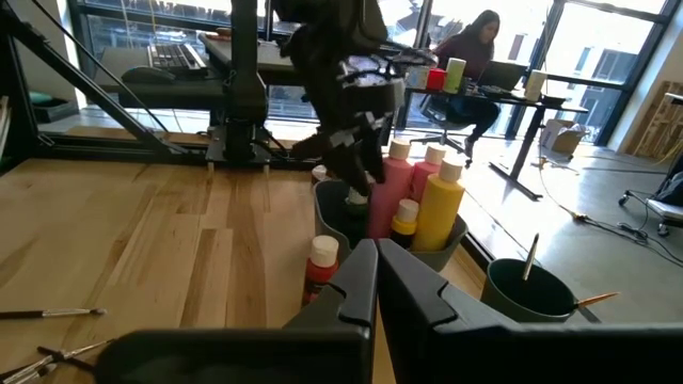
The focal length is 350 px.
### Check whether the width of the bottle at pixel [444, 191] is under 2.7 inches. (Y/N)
Y

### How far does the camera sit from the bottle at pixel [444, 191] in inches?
17.0 inches

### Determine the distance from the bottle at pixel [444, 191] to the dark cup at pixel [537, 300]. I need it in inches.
6.1 inches

